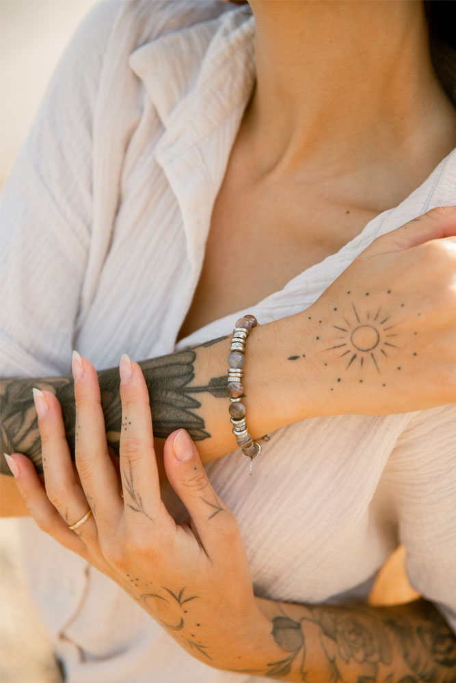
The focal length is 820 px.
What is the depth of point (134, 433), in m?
0.327
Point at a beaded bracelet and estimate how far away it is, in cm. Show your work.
Pixel: (238, 388)
Edge pixels: (238, 319), (251, 472)
Size in the image = √((251 - 238)² + (472 - 319)²) = 154 px
Real size ≈ 6.1 cm
Distance = focal length · real size / size in the image = 820 · 6.1 / 154 = 32.5 cm
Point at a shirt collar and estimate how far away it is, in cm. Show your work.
Pixel: (198, 110)
Edge pixels: (194, 284), (219, 7)
Size in the image = √((219 - 194)² + (284 - 7)²) = 278 px
Real size ≈ 14.0 cm
Distance = focal length · real size / size in the image = 820 · 14.0 / 278 = 41.3 cm
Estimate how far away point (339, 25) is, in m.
0.359
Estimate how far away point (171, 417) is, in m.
0.335
